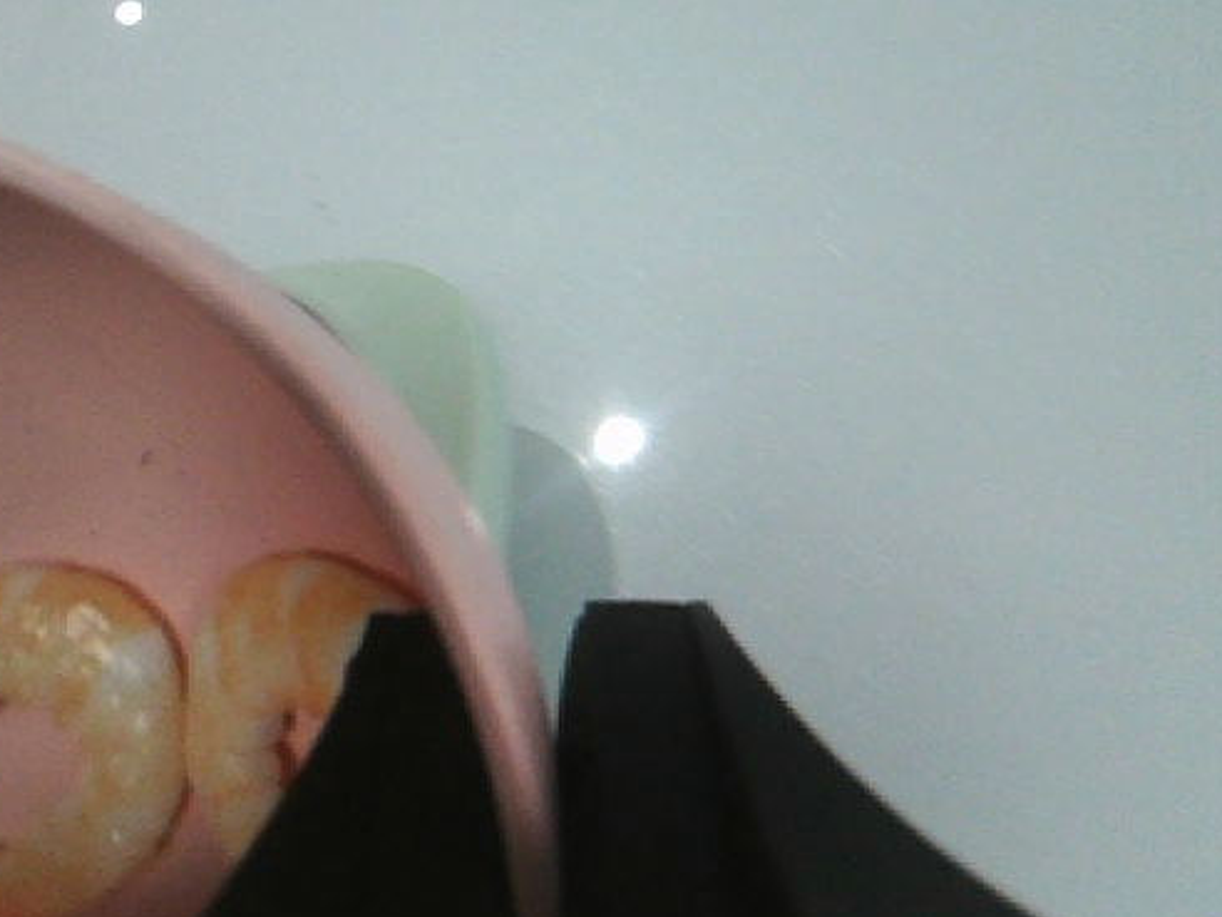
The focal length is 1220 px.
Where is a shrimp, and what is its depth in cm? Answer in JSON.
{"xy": [284, 632], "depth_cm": 14.6}
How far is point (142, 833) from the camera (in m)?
0.149
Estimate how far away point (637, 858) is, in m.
0.080
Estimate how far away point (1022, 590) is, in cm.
30.9
